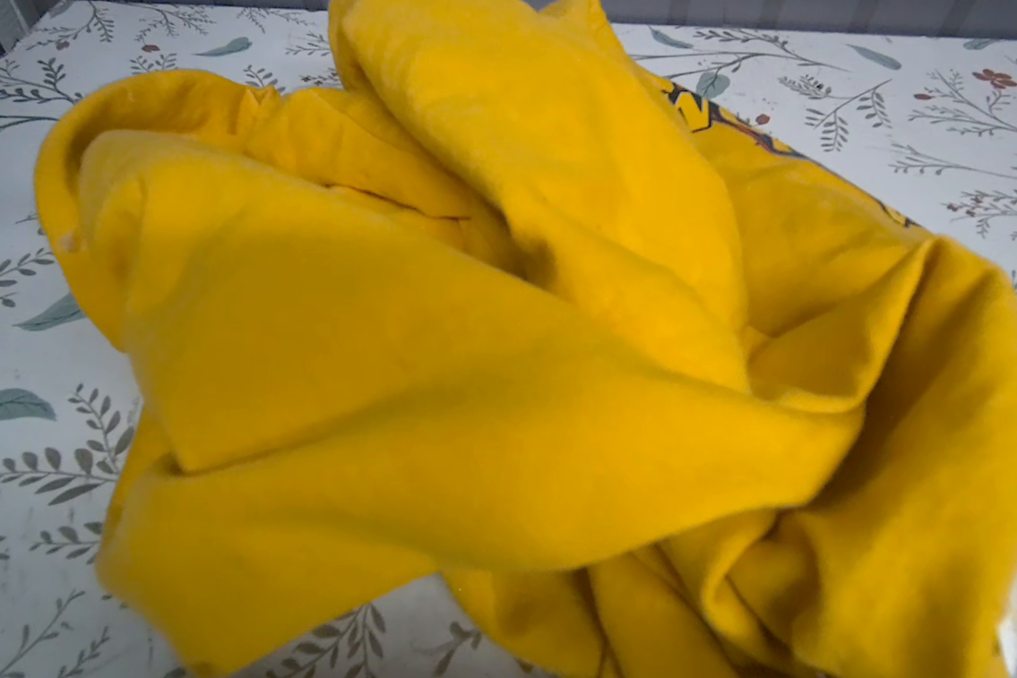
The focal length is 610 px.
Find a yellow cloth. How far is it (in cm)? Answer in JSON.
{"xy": [530, 340], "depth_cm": 9.6}
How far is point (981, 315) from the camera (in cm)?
10.1
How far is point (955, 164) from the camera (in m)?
0.261
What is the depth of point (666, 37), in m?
0.323
